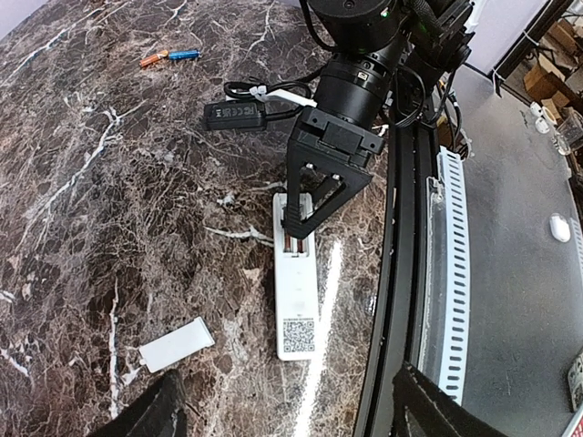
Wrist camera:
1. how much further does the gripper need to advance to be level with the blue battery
The blue battery is 14.9 in ahead.
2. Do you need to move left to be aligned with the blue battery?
yes
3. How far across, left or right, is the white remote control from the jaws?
Approximately 0.3 in right.
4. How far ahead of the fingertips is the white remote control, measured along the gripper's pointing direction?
It's 6.4 in.
